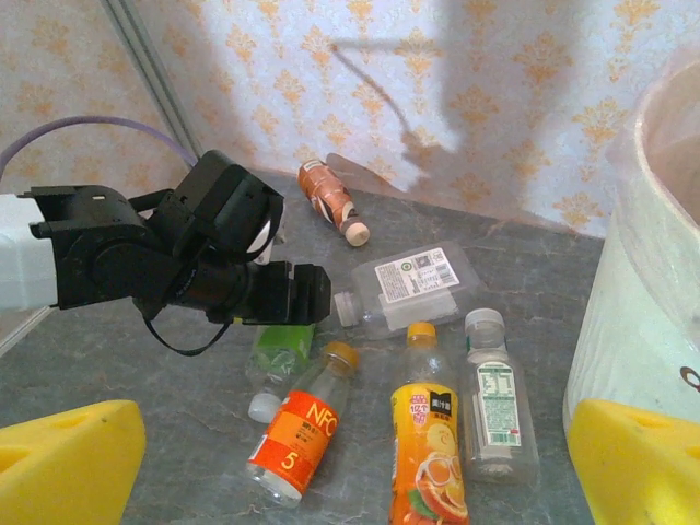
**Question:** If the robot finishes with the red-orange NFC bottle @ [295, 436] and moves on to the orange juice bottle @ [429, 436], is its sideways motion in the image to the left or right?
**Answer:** Right.

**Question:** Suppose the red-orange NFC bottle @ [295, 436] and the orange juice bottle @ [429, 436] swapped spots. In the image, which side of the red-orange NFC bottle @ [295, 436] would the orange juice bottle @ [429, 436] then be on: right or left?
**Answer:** Left.

